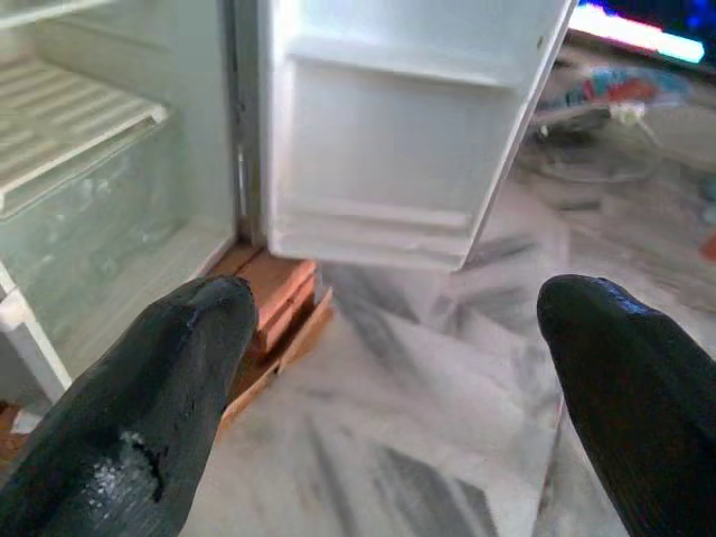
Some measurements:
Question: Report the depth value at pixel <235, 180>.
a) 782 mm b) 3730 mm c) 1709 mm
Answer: a)

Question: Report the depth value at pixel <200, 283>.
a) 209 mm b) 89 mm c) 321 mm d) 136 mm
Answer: b)

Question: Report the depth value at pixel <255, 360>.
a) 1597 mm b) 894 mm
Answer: b)

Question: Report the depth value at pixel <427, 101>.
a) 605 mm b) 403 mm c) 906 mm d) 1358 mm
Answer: a)

